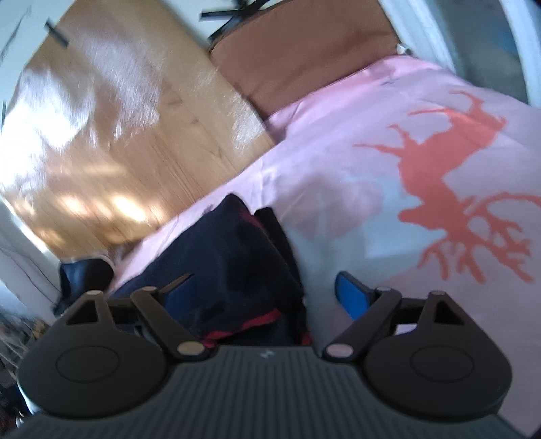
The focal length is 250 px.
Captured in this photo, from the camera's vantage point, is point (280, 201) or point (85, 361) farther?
point (280, 201)

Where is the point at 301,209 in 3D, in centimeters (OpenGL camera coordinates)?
(3.6, 1.5, -26.2)

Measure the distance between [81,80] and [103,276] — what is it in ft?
1.60

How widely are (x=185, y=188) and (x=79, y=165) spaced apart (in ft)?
1.01

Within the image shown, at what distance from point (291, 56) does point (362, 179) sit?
339mm

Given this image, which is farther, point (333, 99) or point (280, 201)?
point (333, 99)

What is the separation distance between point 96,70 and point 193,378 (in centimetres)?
62.6

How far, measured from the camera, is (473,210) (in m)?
0.14

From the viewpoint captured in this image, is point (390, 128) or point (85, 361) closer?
point (85, 361)

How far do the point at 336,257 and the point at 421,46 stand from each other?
0.47 metres

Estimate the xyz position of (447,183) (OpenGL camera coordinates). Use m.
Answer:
(0.148, 0.033, -0.166)

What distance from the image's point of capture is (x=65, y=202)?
562 mm

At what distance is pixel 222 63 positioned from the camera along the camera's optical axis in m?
0.42

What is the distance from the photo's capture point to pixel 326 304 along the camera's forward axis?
6.26 inches

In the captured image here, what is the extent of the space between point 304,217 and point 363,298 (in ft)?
0.51

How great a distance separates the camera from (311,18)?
0.37 m

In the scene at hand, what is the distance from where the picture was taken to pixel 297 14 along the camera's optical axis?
0.36m

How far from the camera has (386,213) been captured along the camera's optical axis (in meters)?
0.19

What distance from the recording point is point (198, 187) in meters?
0.56

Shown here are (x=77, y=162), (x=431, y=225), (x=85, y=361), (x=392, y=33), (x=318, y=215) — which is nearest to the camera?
(x=85, y=361)

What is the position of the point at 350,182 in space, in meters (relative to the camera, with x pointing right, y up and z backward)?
(0.085, 0.042, -0.245)

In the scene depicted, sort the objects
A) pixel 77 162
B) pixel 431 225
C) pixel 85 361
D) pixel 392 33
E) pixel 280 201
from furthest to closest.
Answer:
pixel 77 162 → pixel 392 33 → pixel 280 201 → pixel 431 225 → pixel 85 361

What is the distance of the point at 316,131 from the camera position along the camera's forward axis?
0.41 meters
